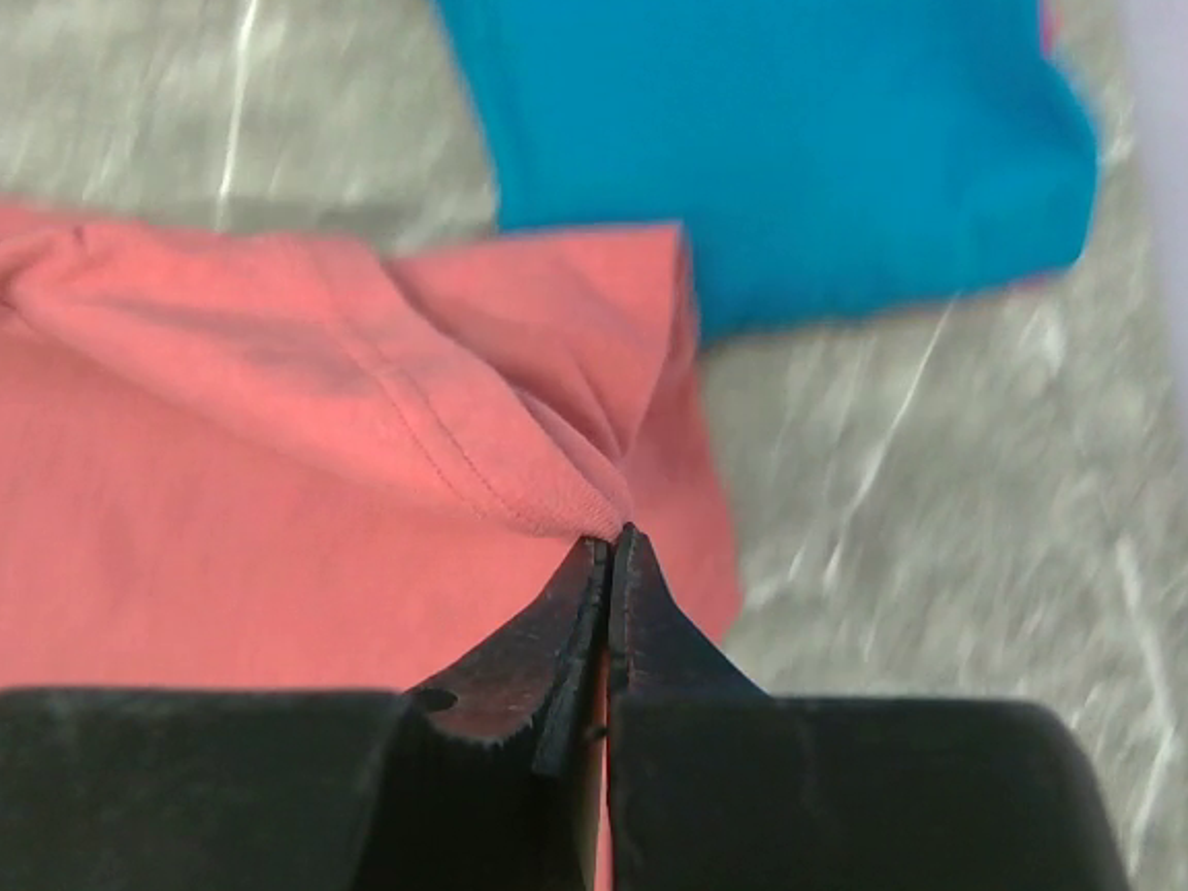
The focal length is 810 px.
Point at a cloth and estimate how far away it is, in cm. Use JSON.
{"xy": [863, 135], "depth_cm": 26.6}
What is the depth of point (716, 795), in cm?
3.1
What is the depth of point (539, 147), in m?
0.25
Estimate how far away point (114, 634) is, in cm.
26.5
